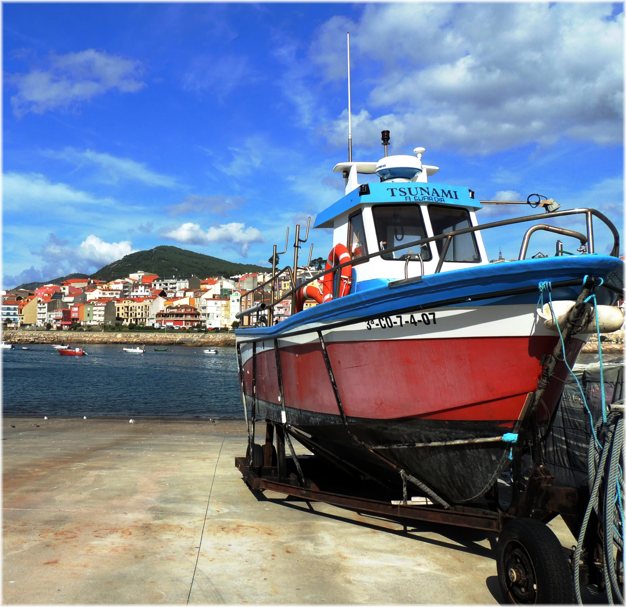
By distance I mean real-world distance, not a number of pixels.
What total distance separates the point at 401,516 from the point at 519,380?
5.76 ft

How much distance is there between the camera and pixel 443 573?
4551 mm

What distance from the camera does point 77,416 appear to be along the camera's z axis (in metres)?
19.2

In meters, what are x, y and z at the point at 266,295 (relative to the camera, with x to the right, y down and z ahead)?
(-0.82, -0.14, 9.38)

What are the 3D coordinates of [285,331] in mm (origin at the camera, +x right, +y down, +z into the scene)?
(-332, 332, 6352)

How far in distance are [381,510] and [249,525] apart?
1531 millimetres

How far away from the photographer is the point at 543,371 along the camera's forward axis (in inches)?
156

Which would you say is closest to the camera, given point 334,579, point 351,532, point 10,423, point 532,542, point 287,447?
point 532,542

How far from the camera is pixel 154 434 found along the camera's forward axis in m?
13.2

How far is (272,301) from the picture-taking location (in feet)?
24.2

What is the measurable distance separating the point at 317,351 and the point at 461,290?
78.1 inches

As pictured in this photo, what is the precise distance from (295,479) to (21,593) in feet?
10.7

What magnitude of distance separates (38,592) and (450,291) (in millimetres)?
3882

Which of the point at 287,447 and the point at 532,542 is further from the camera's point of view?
the point at 287,447

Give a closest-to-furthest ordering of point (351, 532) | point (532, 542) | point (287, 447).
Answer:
1. point (532, 542)
2. point (351, 532)
3. point (287, 447)

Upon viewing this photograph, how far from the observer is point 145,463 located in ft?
29.2

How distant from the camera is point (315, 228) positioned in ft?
24.0

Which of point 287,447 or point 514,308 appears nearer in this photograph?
point 514,308

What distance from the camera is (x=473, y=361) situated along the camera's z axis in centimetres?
423

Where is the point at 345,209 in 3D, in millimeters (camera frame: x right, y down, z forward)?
(387, -1118, 6379)

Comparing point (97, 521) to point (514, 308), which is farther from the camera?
point (97, 521)

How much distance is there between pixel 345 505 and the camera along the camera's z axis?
5438 millimetres

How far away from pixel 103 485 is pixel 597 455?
6136mm
